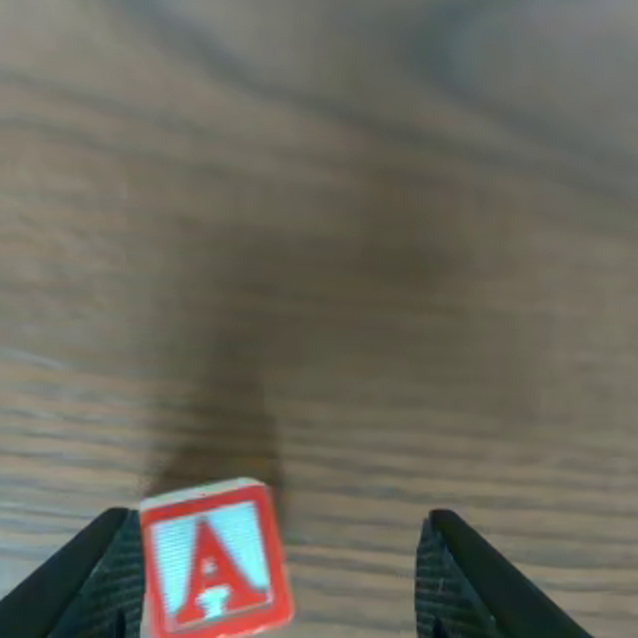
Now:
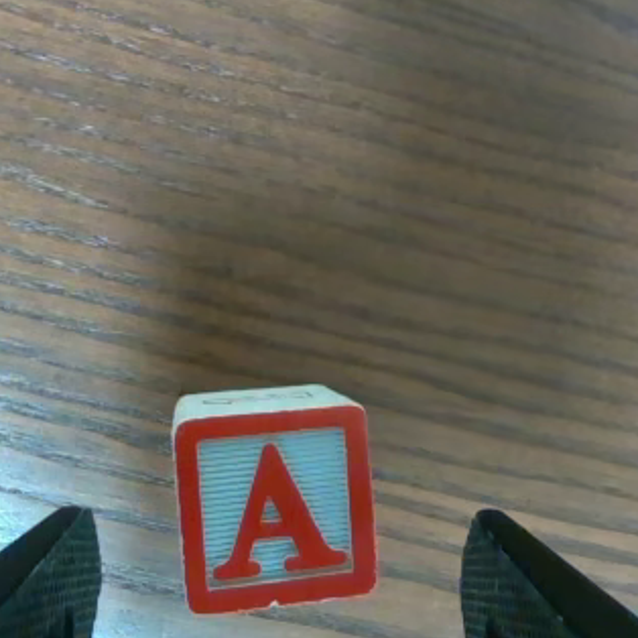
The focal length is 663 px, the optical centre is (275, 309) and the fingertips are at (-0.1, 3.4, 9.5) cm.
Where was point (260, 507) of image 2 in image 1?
[202, 564]
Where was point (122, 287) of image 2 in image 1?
[91, 426]
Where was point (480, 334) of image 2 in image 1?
[362, 421]
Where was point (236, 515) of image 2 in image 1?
[185, 573]
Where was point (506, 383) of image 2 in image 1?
[387, 456]
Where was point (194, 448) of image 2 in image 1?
[152, 529]
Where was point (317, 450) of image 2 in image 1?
[238, 519]
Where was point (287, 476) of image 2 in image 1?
[218, 539]
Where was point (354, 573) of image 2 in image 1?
[275, 607]
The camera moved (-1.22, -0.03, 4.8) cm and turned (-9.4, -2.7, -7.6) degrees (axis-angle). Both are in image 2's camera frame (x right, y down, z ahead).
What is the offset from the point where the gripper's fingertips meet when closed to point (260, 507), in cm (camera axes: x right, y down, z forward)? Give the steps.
Match in image 1: (202, 564)
Lens distortion: small
With the camera's turn undone = (202, 564) rotated by (9.4, 2.7, 7.6) degrees = (212, 436)
Parallax in y = 436 - 507 = -71 px
Pixels from centre = 436 - 309 = 127 px
Depth = (focal length * move down - pixels from centre * move ahead) / parallax = (663 * (-0.03) - 127 * 4.8) / (-71) = (-19.89 - 609.6) / (-71) = -629.49 / (-71) = 8.9 cm
Right of the camera = (x - centre x) * depth / focal length = (260 - 275) * 8.9 / 663 = -0.2 cm
Down from the camera = (y - centre y) * depth / focal length = (507 - 309) * 8.9 / 663 = 2.7 cm
Offset = (right, down, depth) - fingertips = (-0.2, 2.7, 8.9) - (-0.1, 3.4, 9.5) = (-0.1, -0.7, -0.6) cm
Would the fingertips close on that exact spot? yes
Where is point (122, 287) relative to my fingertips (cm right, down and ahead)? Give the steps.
Match in image 1: (91, 426)
Lens distortion: small
With the camera's turn undone = (91, 426) rotated by (9.4, 2.7, 7.6) degrees = (120, 293)
Parallax in y = 293 - 287 = 6 px, too small to triangulate
Depth by eye ≈ 12.7 cm
Right of the camera = (x - centre x) * depth / focal length = (122 - 275) * 12.7 / 663 = -2.9 cm
Down from the camera = (y - centre y) * depth / focal length = (287 - 309) * 12.7 / 663 = -0.4 cm
Offset = (right, down, depth) - fingertips = (-2.9, -0.4, 12.7) - (-0.1, 3.4, 9.5) = (-2.8, -3.8, 3.2) cm
Would the fingertips close on that exact spot? no
